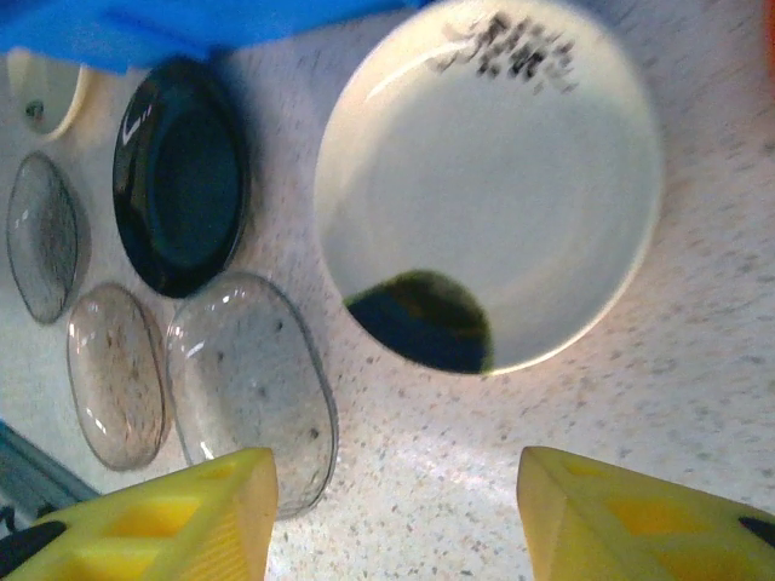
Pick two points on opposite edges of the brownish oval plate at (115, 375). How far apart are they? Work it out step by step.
Actual size ~ 16.1 cm
Opposite edges: (107, 282), (126, 470)
Size in pixels = sqrt((126 - 107)**2 + (470 - 282)**2) = 189 px
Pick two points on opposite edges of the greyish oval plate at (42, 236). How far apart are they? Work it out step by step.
Actual size ~ 16.9 cm
Opposite edges: (38, 151), (45, 323)
Size in pixels = sqrt((45 - 38)**2 + (323 - 151)**2) = 172 px
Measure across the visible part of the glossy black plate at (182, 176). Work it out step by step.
Actual size ~ 14.8 cm
Opposite edges: (181, 57), (181, 298)
Size in pixels = 298 - 57 = 241 px
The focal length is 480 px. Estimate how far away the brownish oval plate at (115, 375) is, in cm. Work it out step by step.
Distance = focal length * actual size / size in pixels = 480 * 16.1 / 189 = 40.9 cm
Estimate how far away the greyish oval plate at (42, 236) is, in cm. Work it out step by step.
Distance = focal length * actual size / size in pixels = 480 * 16.9 / 172 = 47.2 cm
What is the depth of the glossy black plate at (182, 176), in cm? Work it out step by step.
Distance = focal length * actual size / size in pixels = 480 * 14.8 / 241 = 29.5 cm
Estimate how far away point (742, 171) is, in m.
0.153
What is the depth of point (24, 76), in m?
0.437
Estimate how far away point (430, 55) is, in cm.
20.3
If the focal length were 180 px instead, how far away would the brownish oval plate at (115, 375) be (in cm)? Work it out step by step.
Distance = focal length * actual size / size in pixels = 180 * 16.1 / 189 = 15.3 cm
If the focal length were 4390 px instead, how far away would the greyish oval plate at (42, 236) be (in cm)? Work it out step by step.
Distance = focal length * actual size / size in pixels = 4390 * 16.9 / 172 = 431.3 cm
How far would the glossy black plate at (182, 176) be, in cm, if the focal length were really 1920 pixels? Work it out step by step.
Distance = focal length * actual size / size in pixels = 1920 * 14.8 / 241 = 117.9 cm
